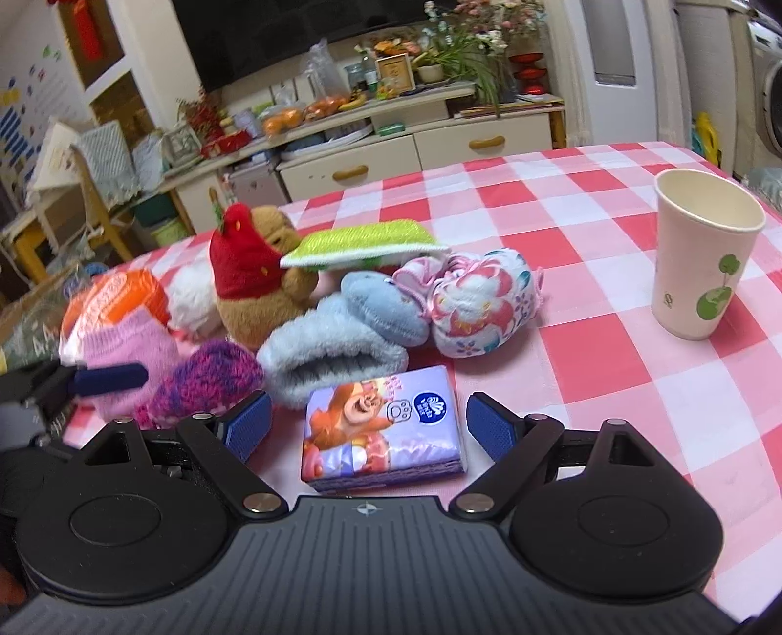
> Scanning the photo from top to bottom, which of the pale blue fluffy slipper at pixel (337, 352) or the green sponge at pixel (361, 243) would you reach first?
the green sponge
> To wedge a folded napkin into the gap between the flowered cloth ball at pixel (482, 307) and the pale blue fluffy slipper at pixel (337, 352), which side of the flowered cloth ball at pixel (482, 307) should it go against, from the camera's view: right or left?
left
